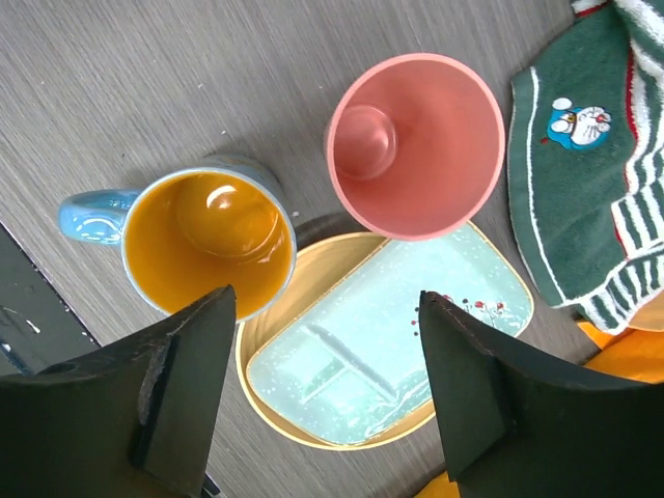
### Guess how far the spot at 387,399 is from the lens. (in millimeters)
348 mm

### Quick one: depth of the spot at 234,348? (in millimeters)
339 mm

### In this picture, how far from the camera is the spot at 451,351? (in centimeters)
10.8 cm

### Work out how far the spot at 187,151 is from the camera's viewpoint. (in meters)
0.296 m

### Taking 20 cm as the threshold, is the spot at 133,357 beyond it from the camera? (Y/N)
N

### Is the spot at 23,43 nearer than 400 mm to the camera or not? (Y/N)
Y

